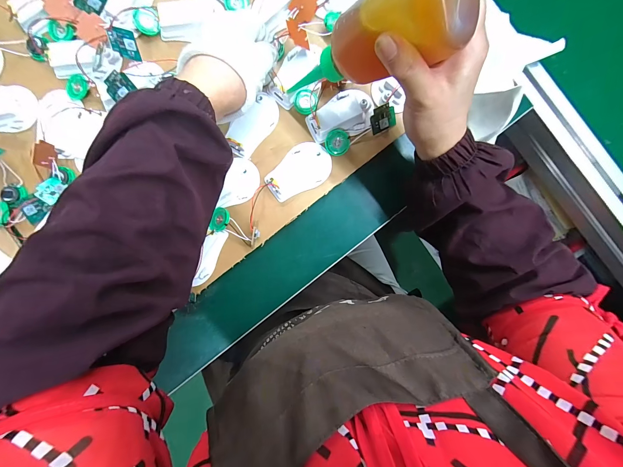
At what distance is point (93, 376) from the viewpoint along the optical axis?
0.156m

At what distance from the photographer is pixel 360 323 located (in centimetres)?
23.8

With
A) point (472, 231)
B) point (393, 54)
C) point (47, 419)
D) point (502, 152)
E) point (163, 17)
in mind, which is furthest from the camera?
point (163, 17)

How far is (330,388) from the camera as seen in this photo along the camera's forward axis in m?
0.180

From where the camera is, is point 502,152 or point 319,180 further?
point 319,180

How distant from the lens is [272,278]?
33.0 centimetres

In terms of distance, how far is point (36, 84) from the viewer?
0.332 m

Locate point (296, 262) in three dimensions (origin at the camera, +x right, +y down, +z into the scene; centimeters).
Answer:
(-1.9, 3.5, 33.2)

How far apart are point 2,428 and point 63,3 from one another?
407 mm

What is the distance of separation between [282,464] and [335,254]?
0.212 meters

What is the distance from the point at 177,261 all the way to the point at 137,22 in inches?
11.67

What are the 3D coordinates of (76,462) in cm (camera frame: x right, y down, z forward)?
(-11.3, 11.0, 12.9)

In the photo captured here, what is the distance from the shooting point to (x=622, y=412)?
6.87 inches

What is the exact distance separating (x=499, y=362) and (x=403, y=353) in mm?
73

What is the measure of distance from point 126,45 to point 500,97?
1.289 ft

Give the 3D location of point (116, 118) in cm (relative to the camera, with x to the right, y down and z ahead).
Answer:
(-13.8, -8.1, 18.9)

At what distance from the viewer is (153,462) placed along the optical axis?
15.9cm

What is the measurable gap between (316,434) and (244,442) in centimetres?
5.0

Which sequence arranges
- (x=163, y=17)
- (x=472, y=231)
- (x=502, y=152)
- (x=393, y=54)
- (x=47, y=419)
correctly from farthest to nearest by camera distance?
(x=163, y=17)
(x=472, y=231)
(x=502, y=152)
(x=393, y=54)
(x=47, y=419)

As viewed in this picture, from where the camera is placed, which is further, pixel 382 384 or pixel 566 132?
pixel 566 132

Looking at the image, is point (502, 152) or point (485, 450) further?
point (502, 152)

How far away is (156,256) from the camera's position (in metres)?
0.199

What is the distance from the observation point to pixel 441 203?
0.820 feet
